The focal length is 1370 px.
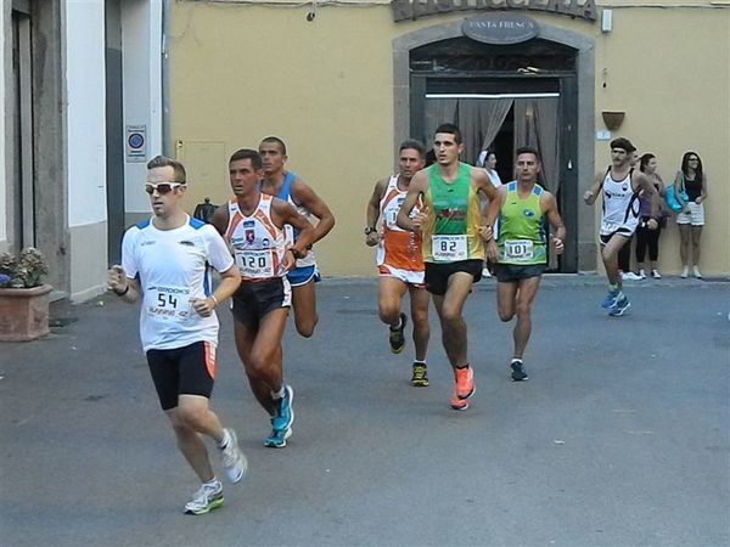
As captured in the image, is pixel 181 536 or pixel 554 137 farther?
pixel 554 137

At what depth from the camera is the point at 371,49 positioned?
18938 mm

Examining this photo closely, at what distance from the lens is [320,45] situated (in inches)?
744

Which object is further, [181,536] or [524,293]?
[524,293]

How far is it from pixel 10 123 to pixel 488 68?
7.91m

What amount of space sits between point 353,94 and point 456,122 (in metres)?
1.54

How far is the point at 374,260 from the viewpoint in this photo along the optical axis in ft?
63.6

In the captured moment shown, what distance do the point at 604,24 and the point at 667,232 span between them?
3064mm

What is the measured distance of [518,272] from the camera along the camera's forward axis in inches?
424

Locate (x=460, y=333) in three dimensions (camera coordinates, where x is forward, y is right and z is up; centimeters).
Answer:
(930, 65, -41)

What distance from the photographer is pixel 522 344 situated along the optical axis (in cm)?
1077

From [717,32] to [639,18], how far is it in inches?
44.2

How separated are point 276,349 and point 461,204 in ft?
6.80

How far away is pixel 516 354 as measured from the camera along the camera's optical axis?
1077 cm

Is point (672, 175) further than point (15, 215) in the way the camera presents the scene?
Yes

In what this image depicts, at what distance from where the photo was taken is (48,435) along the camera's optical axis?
8.58 m

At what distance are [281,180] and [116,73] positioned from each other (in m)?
9.83

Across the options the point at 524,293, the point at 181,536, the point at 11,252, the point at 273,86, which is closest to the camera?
the point at 181,536

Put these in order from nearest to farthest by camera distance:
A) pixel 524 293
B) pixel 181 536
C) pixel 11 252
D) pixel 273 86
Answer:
pixel 181 536, pixel 524 293, pixel 11 252, pixel 273 86

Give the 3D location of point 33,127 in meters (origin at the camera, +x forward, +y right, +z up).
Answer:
(14.89, -3.61, 1.60)

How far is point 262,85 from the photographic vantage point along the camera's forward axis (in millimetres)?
18891

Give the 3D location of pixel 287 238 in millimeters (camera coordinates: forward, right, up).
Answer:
(8477, -479, 215)

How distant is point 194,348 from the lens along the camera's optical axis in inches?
261
